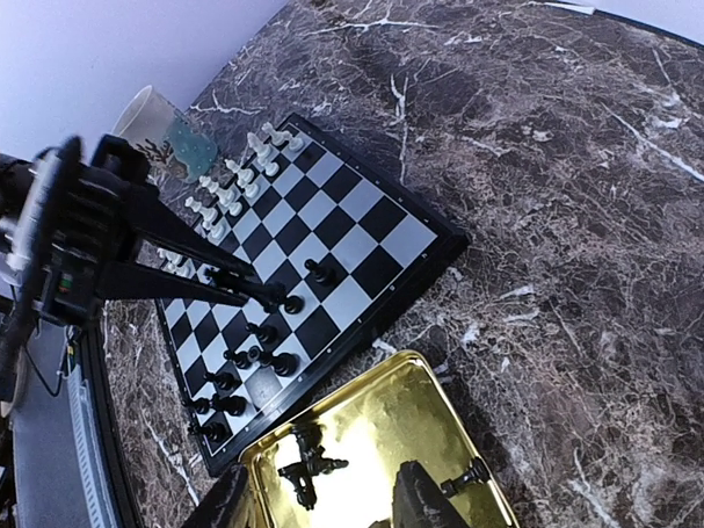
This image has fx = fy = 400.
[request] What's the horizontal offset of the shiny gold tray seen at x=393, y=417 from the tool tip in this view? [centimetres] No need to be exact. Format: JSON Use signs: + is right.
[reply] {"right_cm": 5}
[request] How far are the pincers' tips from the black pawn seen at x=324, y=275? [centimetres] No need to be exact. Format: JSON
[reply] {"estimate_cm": 22}
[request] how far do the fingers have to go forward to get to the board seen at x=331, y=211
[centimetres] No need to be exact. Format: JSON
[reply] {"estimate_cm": 27}
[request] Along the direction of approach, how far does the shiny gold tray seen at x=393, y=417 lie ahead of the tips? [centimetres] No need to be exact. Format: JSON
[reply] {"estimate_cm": 12}
